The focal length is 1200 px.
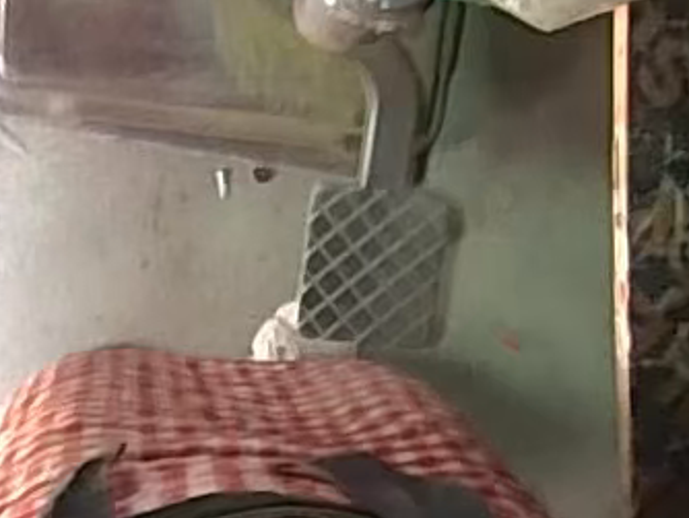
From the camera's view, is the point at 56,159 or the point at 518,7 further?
the point at 56,159

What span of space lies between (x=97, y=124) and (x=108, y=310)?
0.193m

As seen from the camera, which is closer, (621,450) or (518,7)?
(518,7)

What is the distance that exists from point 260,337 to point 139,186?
20.4cm

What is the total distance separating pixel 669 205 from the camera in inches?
23.13

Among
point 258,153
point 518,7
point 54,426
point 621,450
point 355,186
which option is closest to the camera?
point 518,7

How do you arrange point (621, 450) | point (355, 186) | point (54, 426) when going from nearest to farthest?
point (621, 450) → point (54, 426) → point (355, 186)

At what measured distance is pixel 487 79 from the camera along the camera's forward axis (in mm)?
1284

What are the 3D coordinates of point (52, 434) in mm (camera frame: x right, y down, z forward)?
(-161, 96, 647)

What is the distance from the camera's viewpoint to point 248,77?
1.190 metres

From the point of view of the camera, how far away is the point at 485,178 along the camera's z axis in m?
1.316

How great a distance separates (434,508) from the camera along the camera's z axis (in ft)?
1.384

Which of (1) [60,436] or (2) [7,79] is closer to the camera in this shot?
(1) [60,436]

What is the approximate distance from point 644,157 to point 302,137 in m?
0.664

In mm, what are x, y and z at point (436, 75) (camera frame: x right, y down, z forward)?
(93, -189, 1292)

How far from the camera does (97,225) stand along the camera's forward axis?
1.256 metres

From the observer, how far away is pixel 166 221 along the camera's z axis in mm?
1272

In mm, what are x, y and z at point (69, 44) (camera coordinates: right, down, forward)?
(-265, -206, 1162)

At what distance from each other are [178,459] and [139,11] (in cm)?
68.5

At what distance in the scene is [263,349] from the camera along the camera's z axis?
4.138ft

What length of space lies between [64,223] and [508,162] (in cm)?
47.1

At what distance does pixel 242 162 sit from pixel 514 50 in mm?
298

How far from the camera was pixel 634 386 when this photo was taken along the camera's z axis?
589mm
